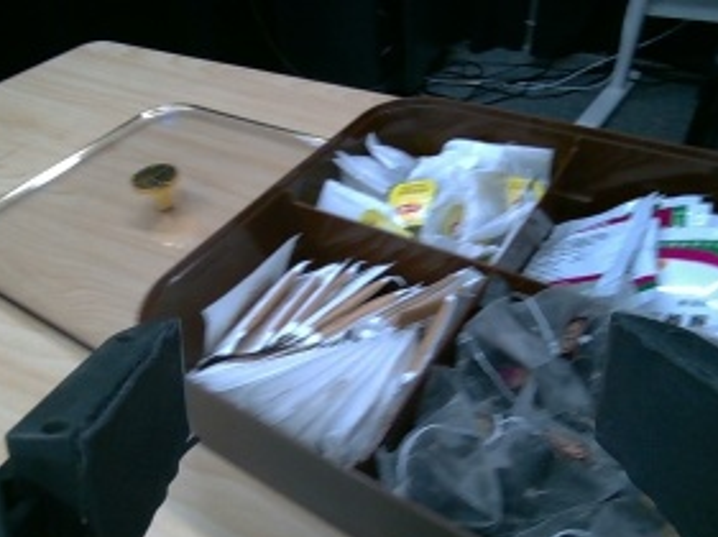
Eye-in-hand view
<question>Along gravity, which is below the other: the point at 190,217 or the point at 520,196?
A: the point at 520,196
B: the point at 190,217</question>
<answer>B</answer>
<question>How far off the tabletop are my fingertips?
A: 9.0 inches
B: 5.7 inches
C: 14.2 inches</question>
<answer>B</answer>
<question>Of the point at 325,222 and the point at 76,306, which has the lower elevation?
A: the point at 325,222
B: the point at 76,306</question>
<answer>B</answer>
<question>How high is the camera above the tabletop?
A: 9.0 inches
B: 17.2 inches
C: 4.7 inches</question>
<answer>A</answer>
